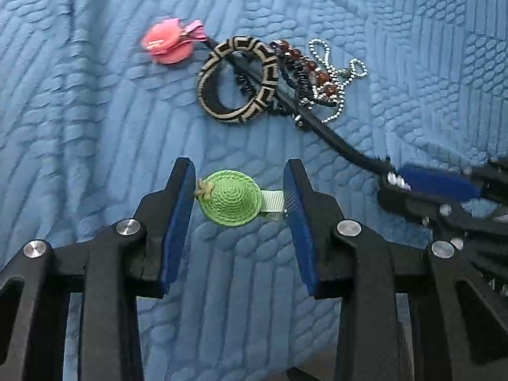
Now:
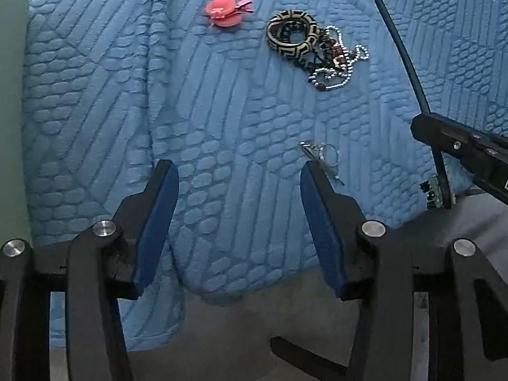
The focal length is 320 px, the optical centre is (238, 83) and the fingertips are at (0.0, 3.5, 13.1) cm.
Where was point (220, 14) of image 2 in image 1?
[159, 49]
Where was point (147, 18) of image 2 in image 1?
[65, 67]
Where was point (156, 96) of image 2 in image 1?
[75, 177]
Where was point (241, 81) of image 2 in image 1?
[195, 137]
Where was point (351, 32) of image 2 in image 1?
[343, 44]
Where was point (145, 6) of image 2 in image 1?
[63, 51]
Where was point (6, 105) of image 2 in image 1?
out of view
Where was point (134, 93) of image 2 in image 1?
[47, 174]
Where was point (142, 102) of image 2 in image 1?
[58, 186]
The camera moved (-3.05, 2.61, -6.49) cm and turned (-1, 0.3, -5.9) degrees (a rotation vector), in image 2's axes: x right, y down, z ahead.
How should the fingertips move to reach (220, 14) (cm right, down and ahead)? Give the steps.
Same point in image 1: (159, 49)
Lens distortion: small
With the camera's turn undone = (159, 49) rotated by (1, -0.3, 5.9) degrees = (161, 35)
Shift in x = 161 - 220 = -59 px
Pixels from centre = 161 - 238 = -77 px
Depth = (focal length × move right - pixels from centre × move ahead) / shift = (320 × (-3.05) - (-77) × (-6.49)) / (-59) = (-976 - 499.73) / (-59) = -1475.73 / (-59) = 25.0 cm
Right of the camera = (x - centre x) × depth / focal length = (220 - 238) × 25.0 / 320 = -1.4 cm
Down from the camera = (y - centre y) × depth / focal length = (14 - 83) × 25.0 / 320 = -5.4 cm
From the fingertips = (right, down, depth) - fingertips = (-1.4, -5.4, 25.0) - (0.0, 3.5, 13.1) = (-1.4, -8.9, 11.9) cm
Is that point where the fingertips would close? no
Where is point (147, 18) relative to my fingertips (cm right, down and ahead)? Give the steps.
Same point in image 1: (65, 67)
Lens distortion: too large to triangulate
Depth ≈ 22.6 cm
Right of the camera ≈ -6.6 cm
Down from the camera ≈ -4.8 cm
From the fingertips = (right, down, depth) - fingertips = (-6.6, -4.8, 22.6) - (0.0, 3.5, 13.1) = (-6.6, -8.3, 9.5) cm
Is that point where the fingertips would close? no
